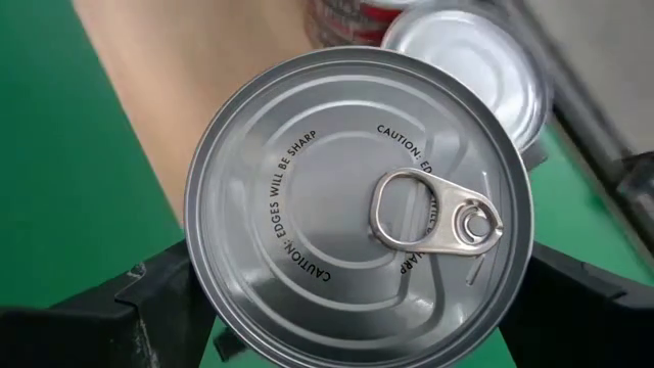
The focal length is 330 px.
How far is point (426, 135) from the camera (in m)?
0.084
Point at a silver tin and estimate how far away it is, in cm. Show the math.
Location: (359, 204)
Edge pixels: (186, 207), (531, 207)
Size in the image = 531 − 186 = 345 px
Physical size ≈ 8.2 cm
Distance from the camera = focal length × physical size ÷ size in the image = 330 × 8.2 ÷ 345 = 7.8 cm
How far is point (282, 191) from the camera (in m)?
0.081
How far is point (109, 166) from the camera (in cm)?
32.5
